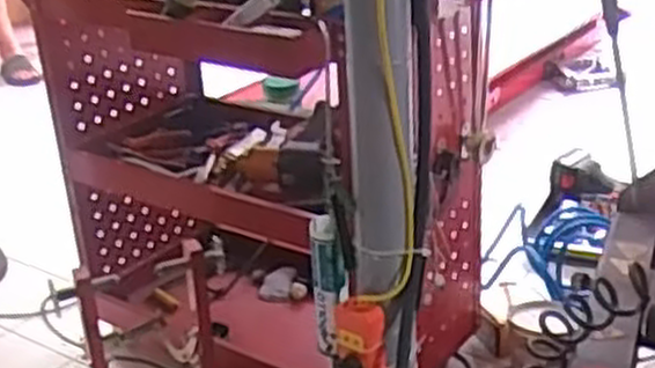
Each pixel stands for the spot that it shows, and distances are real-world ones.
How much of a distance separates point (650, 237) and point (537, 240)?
60.1cm

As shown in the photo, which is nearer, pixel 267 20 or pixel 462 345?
pixel 267 20

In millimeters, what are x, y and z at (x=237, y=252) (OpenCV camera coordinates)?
(-192, 148, 1991)

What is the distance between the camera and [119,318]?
1906 millimetres

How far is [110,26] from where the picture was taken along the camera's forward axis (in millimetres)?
1797

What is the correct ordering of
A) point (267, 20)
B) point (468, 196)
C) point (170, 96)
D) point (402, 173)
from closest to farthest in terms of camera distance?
point (402, 173) < point (267, 20) < point (468, 196) < point (170, 96)

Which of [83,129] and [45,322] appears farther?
[45,322]

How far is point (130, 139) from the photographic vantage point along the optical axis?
1841mm

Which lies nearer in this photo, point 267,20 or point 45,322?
point 267,20

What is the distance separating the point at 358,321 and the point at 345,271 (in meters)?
0.13

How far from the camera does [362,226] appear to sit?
1.17 metres

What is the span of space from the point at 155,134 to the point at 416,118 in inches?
35.29

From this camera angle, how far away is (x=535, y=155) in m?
2.84

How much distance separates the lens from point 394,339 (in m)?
1.20

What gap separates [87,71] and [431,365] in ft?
2.78

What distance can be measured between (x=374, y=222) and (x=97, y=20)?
86.7 cm

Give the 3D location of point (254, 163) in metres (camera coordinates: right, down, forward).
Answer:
(-0.128, -0.035, 1.619)

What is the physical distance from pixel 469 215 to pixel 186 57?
71.4 centimetres

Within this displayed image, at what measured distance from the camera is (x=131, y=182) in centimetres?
192.6

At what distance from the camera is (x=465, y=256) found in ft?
5.52

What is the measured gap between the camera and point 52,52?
1683mm

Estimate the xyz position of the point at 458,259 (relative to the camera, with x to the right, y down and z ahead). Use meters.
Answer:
(0.236, 0.136, 1.661)

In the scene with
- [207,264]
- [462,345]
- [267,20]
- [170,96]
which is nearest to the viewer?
[267,20]
